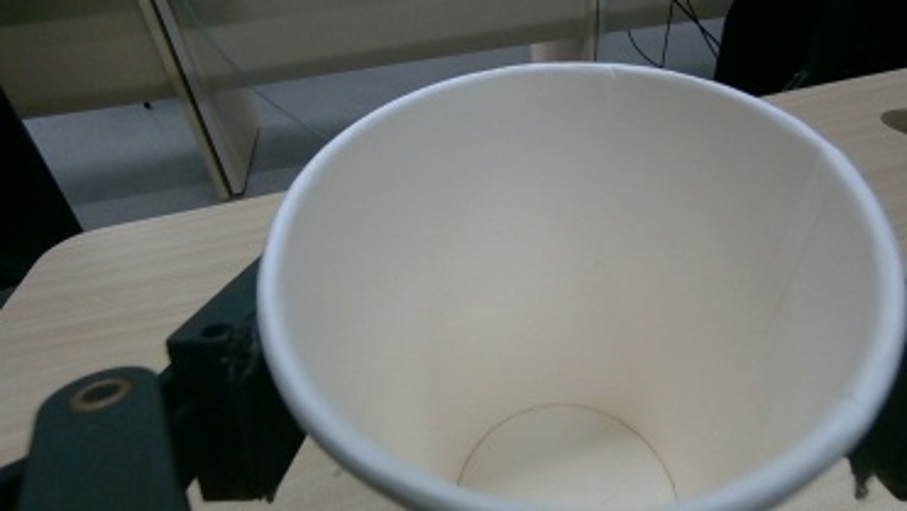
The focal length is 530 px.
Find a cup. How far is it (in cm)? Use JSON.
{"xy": [578, 292], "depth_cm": 13.1}
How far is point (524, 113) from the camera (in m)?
0.10
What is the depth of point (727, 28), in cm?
141.2
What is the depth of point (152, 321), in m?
0.23
